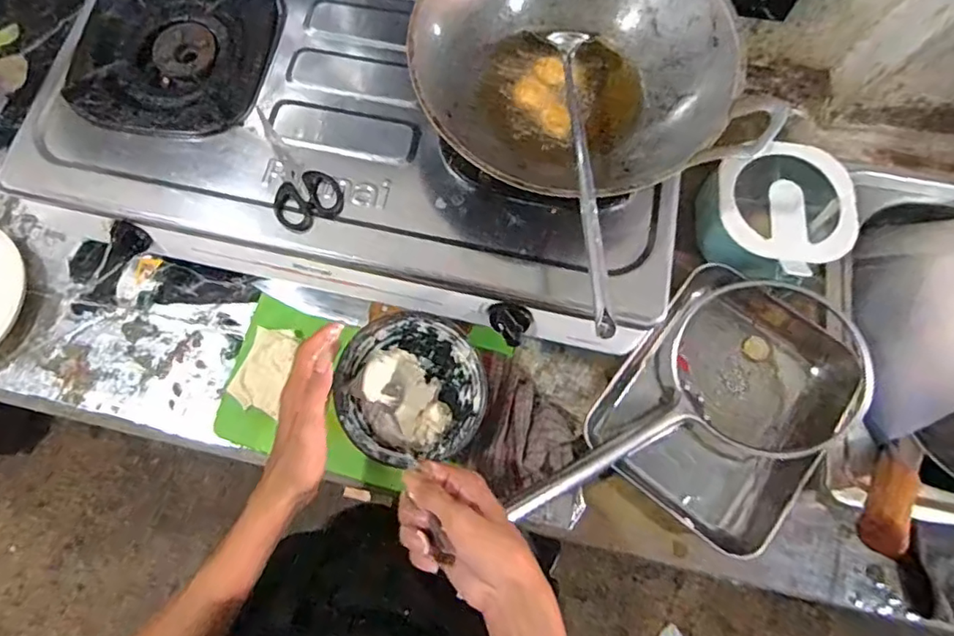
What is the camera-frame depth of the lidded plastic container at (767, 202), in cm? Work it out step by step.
Opposite edges: (694, 211), (858, 211)
Actual size across the view ≈ 18.0 cm
Size in the image = 858 − 694 = 164 px
Focal length ≈ 570 px
Distance from the camera = focal length × actual size ÷ size in the image = 570 × 18.0 ÷ 164 = 62.6 cm
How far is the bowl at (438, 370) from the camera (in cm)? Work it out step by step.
Opposite edges: (404, 313), (404, 470)
Actual size across the view ≈ 16.0 cm
Size in the image = 470 − 313 = 157 px
Distance from the camera = focal length × actual size ÷ size in the image = 570 × 16.0 ÷ 157 = 58.1 cm
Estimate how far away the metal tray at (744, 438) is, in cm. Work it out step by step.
Opposite edges: (812, 290), (657, 505)
Actual size across the view ≈ 27.3 cm
Size in the image = √((812 − 657)² + (505 − 290)²) = 265 px
Distance from the camera = focal length × actual size ÷ size in the image = 570 × 27.3 ÷ 265 = 58.7 cm
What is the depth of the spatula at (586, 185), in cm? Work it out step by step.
Opposite edges: (570, 31), (599, 338)
Actual size across the view ≈ 25.3 cm
Size in the image = √((599 − 570)² + (338 − 31)²) = 308 px
Distance from the camera = focal length × actual size ÷ size in the image = 570 × 25.3 ÷ 308 = 46.8 cm
